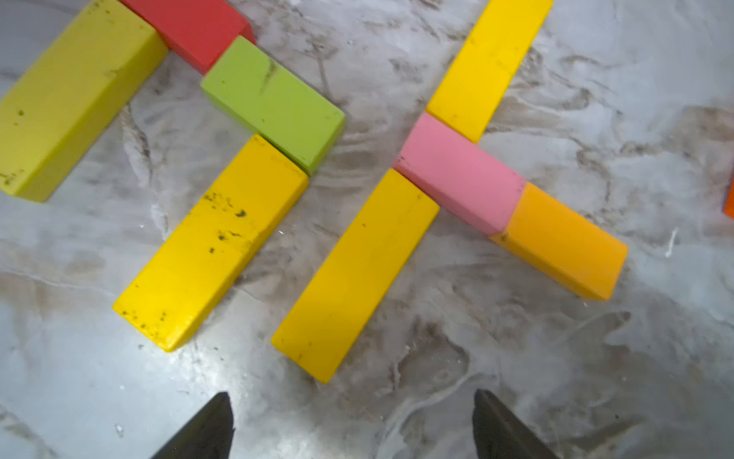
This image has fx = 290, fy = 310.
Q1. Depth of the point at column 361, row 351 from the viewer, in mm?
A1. 138 mm

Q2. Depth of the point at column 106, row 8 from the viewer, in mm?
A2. 128 mm

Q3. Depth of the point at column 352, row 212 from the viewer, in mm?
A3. 147 mm

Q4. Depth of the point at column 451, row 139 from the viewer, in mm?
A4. 143 mm

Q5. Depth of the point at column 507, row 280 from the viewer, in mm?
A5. 154 mm

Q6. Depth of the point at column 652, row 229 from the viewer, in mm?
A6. 171 mm

